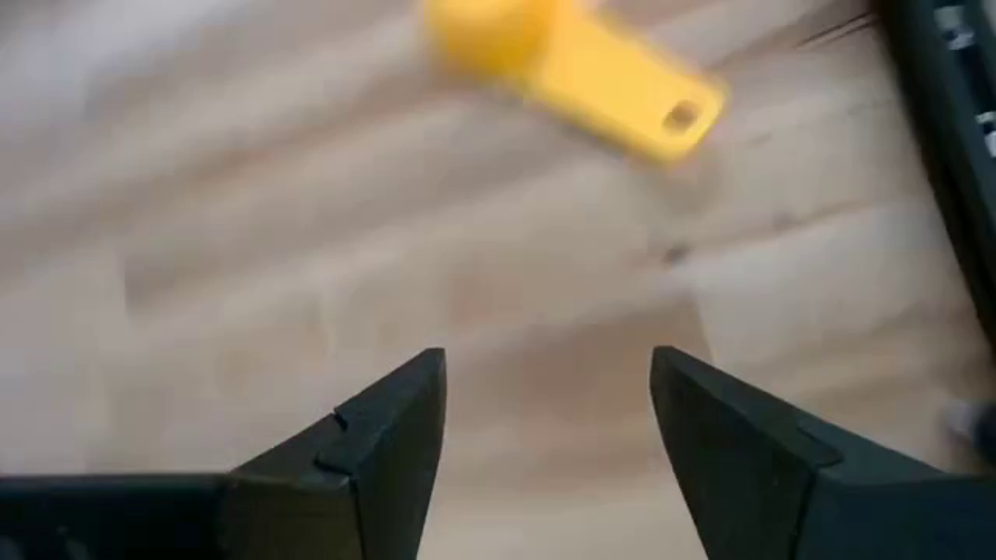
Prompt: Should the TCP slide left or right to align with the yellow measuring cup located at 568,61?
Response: Right.

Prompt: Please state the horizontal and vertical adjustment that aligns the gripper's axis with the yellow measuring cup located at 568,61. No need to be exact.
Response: 1cm right, then 7cm up.

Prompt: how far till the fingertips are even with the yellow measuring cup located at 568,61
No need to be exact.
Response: Around 12cm.

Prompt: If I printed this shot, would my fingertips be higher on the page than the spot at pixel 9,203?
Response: No.

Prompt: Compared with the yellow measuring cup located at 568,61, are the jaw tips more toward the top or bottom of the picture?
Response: Bottom.

